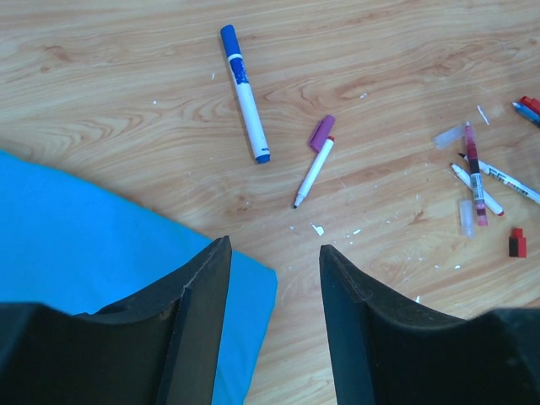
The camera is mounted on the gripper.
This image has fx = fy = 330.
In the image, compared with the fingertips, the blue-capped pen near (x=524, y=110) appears higher.
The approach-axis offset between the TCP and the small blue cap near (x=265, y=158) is 16.4 cm.
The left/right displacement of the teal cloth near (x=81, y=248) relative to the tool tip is 16.0 cm left.
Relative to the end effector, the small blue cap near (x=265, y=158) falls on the left.
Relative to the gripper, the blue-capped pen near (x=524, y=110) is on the right.
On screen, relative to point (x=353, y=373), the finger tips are higher.
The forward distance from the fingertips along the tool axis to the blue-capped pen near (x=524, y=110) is 27.1 cm.
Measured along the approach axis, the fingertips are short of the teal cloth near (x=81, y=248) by 6.0 cm.
